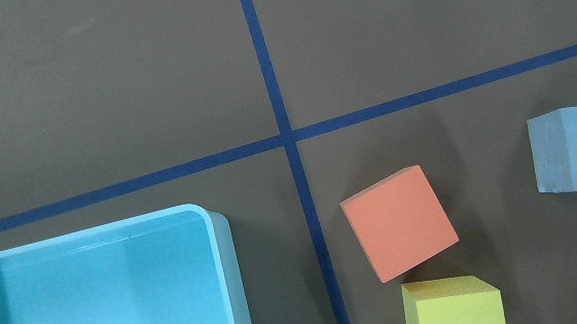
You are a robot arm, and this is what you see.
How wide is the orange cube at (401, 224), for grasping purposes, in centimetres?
around 6.2 cm
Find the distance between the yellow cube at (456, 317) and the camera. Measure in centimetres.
around 32.5 cm
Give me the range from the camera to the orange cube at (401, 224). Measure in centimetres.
around 33.5 cm
